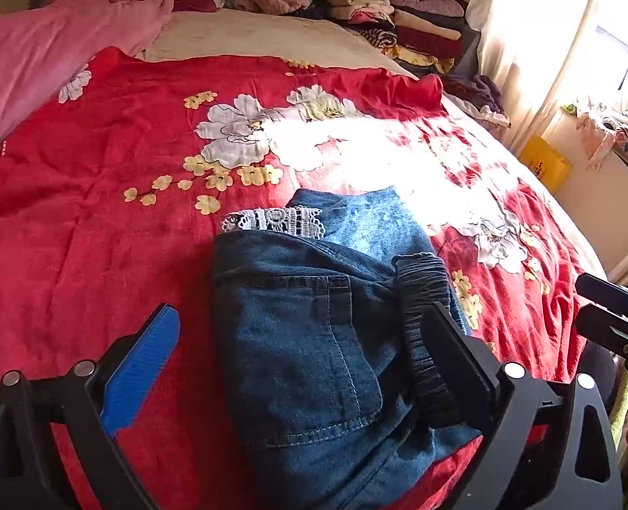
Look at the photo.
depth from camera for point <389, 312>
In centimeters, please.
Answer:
17.7 cm.
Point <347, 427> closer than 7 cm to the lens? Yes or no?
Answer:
No.
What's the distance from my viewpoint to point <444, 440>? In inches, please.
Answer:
6.2 in.
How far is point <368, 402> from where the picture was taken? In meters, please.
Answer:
0.143 m.
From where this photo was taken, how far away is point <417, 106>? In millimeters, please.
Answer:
558 mm.
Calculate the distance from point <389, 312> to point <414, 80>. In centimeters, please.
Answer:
57.8 cm.
